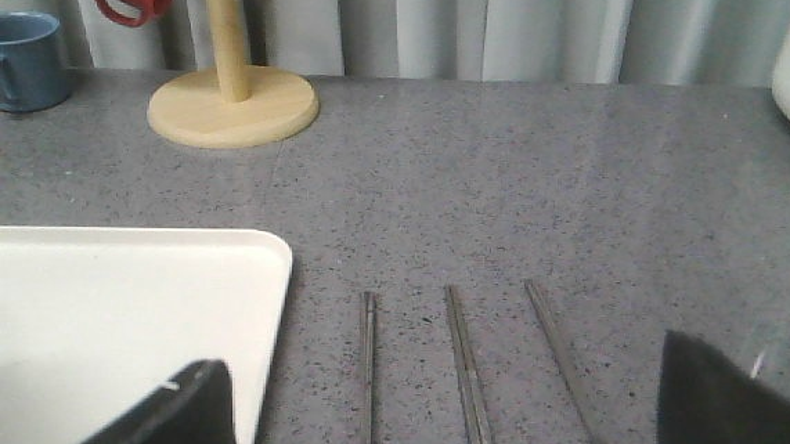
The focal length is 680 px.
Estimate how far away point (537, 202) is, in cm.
52.9
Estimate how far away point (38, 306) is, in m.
0.408
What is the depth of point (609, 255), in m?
0.479
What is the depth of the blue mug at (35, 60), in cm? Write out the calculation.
Actual size ≈ 8.8 cm
Edges: (35, 13), (35, 111)
Size in pixels = 111 - 13 = 98 px
Distance = focal length * actual size / size in pixels = 680 * 8.8 / 98 = 61.1 cm
